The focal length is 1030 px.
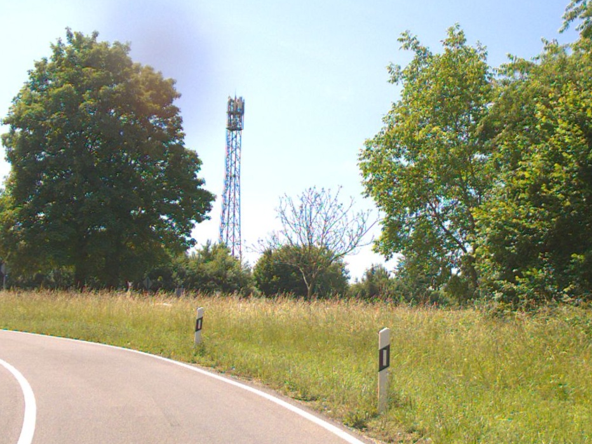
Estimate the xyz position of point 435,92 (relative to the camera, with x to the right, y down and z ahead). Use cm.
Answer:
(399, -353, 2941)

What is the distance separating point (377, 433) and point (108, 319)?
24.3 m

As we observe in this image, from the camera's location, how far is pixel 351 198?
36962 millimetres

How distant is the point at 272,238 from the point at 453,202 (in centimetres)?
904

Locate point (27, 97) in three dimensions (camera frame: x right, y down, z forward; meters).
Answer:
(-14.39, -6.35, 56.21)

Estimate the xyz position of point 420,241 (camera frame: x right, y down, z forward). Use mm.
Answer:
(3787, 549, 30995)

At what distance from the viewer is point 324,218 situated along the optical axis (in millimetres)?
37505

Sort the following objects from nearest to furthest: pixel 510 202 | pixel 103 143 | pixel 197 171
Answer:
pixel 510 202 → pixel 103 143 → pixel 197 171

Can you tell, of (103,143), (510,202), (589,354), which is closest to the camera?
(589,354)

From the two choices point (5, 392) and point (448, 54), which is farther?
point (448, 54)

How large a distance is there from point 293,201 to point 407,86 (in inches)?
257

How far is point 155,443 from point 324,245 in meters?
27.7

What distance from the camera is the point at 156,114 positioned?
196 feet

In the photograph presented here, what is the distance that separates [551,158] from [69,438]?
46.8ft

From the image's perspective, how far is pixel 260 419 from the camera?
11307 mm

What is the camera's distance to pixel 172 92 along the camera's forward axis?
61.8 m

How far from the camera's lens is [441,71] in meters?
29.2

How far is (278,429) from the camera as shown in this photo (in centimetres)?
1043

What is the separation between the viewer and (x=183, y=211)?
202ft

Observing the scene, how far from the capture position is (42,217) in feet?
194

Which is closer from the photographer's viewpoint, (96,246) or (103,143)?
(96,246)

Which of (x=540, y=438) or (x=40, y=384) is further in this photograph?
(x=40, y=384)

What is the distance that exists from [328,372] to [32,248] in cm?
3849
